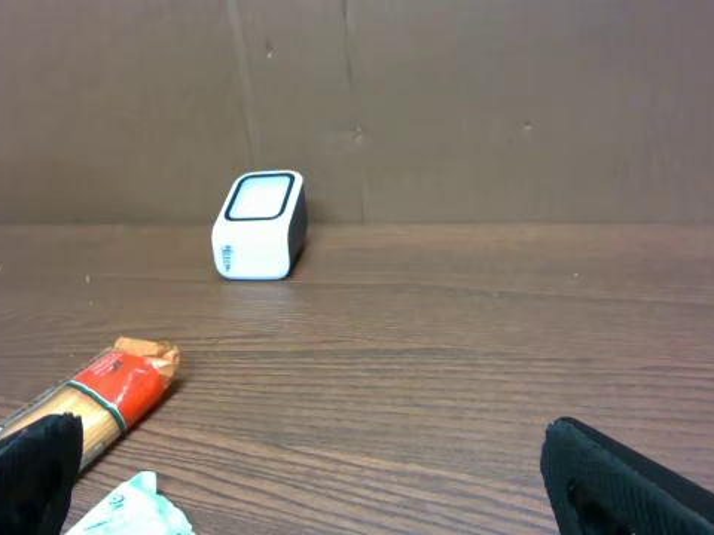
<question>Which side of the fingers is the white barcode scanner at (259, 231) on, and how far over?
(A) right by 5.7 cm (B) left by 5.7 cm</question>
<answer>(B) left by 5.7 cm</answer>
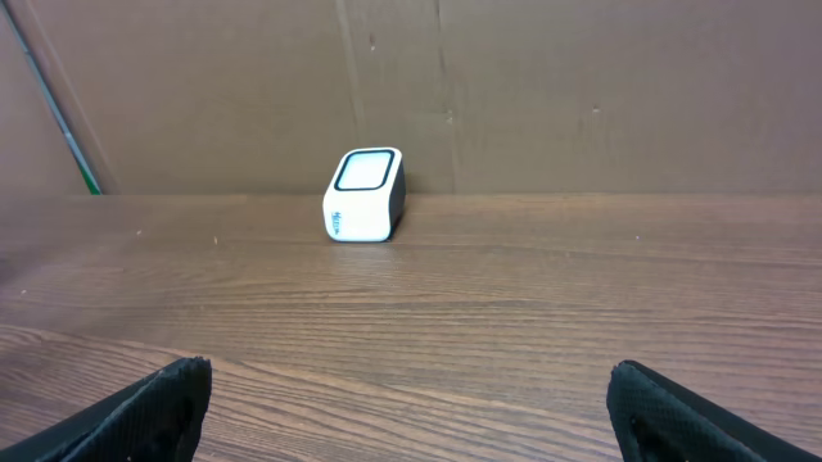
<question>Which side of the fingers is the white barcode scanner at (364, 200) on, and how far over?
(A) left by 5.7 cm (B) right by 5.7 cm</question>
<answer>(A) left by 5.7 cm</answer>
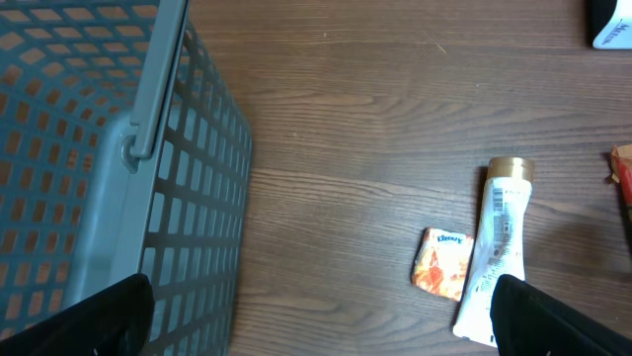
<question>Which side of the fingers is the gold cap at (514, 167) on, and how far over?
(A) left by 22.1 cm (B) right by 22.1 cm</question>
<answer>(B) right by 22.1 cm</answer>
